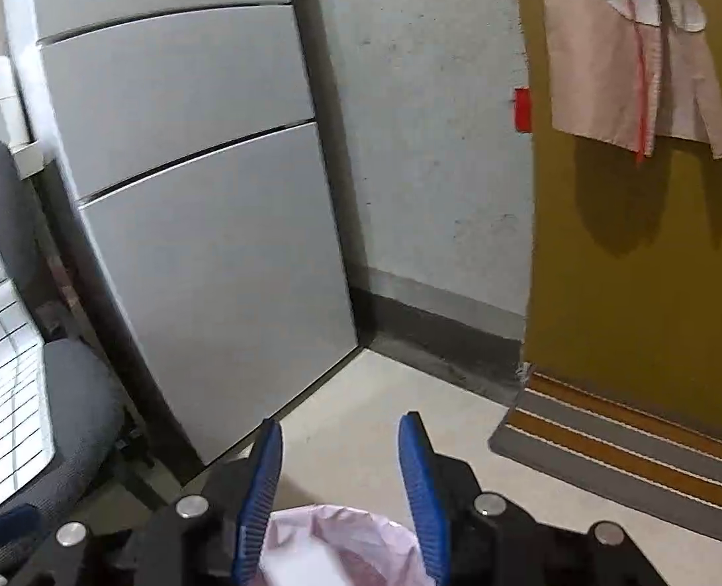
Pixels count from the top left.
the depth at point [62, 284], in m? Number only. Answer: 0.596
Less than 0.29 meters between the lens and point [320, 574]? Reply YES or NO. Answer: NO
Pick the farther one: point [537, 570] or point [195, 351]. Answer: point [195, 351]
